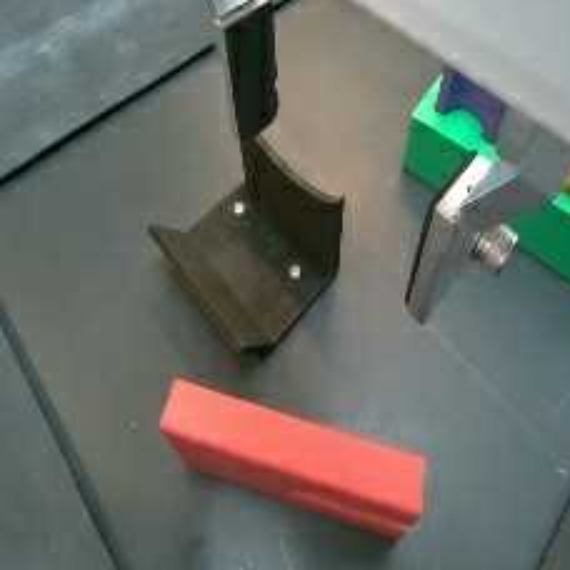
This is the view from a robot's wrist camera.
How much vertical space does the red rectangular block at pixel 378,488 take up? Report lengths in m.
about 0.064 metres
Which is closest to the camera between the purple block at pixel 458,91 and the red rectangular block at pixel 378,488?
the red rectangular block
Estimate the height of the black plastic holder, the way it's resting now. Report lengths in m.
about 0.062 metres
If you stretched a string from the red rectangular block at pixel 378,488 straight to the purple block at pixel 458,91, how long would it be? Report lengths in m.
about 0.275 metres
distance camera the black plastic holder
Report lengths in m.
about 0.347 metres
